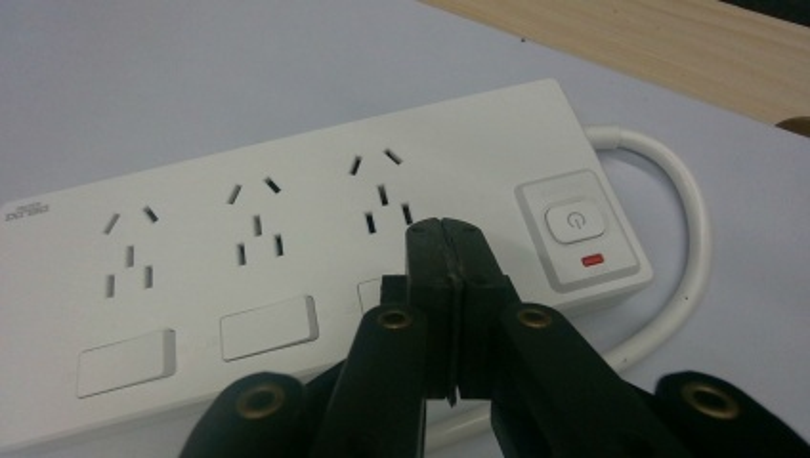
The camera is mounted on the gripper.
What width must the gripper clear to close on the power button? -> 0.7 inches
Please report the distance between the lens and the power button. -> 5.3 inches
